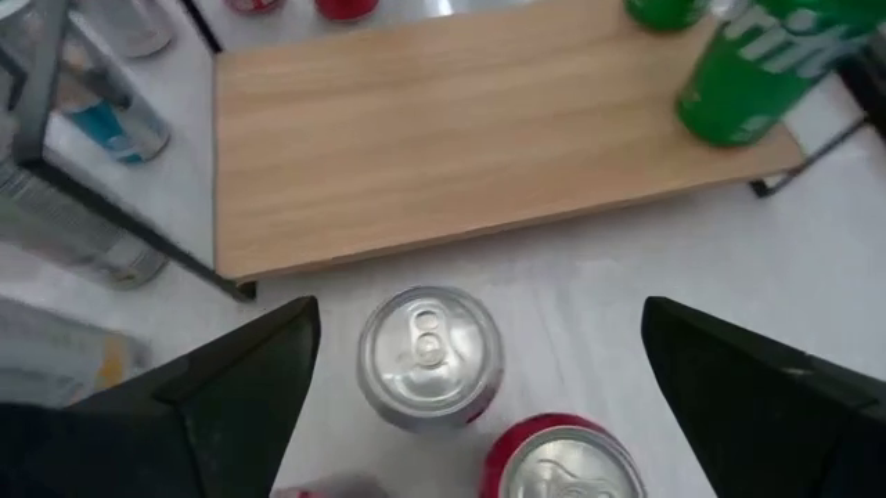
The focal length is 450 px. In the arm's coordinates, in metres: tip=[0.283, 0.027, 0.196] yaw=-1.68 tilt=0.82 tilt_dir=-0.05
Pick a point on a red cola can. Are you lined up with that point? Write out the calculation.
Red cola can: pixel (555, 457)
Where the gripper would land, going straight down: (475, 380)
Error right in the image ≈ 0.029 m
Error up in the image ≈ -0.028 m
Image right, in the arm's axes = (cos(yaw), sin(yaw)) = (cos(-1.68), sin(-1.68)) = (-0.109, -0.994)
Image up, in the arm's axes = (-sin(yaw), cos(yaw)) = (0.994, -0.109)
Move = error right × image right + error up × image up = 0.029 × (-0.109, -0.994) + (-0.028) × (0.994, -0.109) = (-0.031, -0.026) m
New position = tip + move = (0.283, 0.027) + (-0.031, -0.026) = (0.252, 0.001) m
Distance to move = √((-0.031)² + (-0.026)²) = 0.040 m
Lined up (within 0.02 m)? 0.040 ≥ 0.02, so no
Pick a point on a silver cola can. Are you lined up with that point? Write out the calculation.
Silver cola can: pixel (432, 354)
Where the gripper would land, going straight down: (475, 380)
Error right in the image ≈ -0.017 m
Error up in the image ≈ 0.009 m
Image right, in the arm's axes = (cos(yaw), sin(yaw)) = (cos(-1.68), sin(-1.68)) = (-0.109, -0.994)
Image up, in the arm's axes = (-sin(yaw), cos(yaw)) = (0.994, -0.109)
Move = error right × image right + error up × image up = -0.017 × (-0.109, -0.994) + 0.009 × (0.994, -0.109) = (0.011, 0.016) m
New position = tip + move = (0.283, 0.027) + (0.011, 0.016) = (0.294, 0.043) m
Distance to move = √(0.011² + 0.016²) = 0.019 m
Lined up (within 0.02 m)? 0.019 < 0.02, so yes
